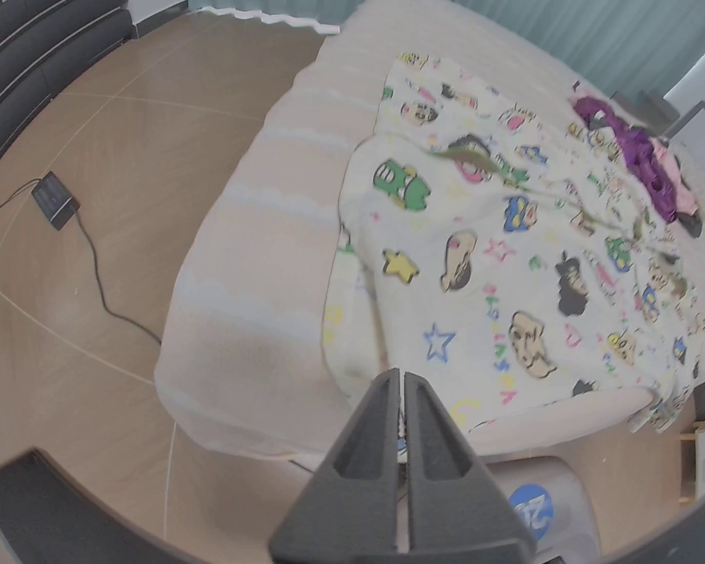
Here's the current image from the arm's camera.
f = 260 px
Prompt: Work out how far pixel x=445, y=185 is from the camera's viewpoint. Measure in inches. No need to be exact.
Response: The camera is 8 inches from pixel x=445, y=185.

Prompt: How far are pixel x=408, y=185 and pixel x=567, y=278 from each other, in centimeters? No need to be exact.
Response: The distance is about 17 centimeters.

